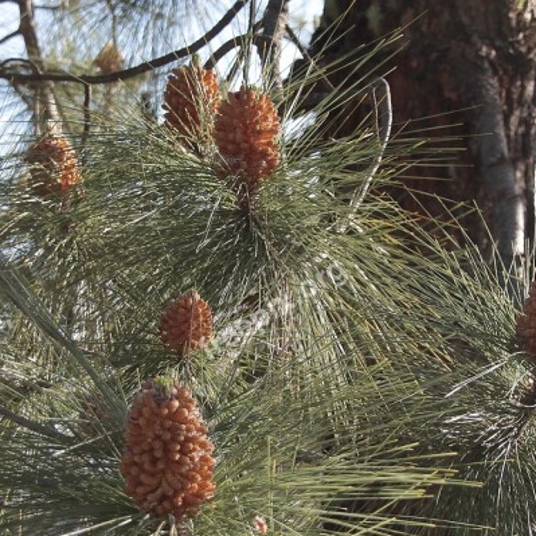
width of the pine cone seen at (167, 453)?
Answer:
About 5.8 cm
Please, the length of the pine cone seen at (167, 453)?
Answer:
About 8.3 cm
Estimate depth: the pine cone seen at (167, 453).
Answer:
About 98.1 cm
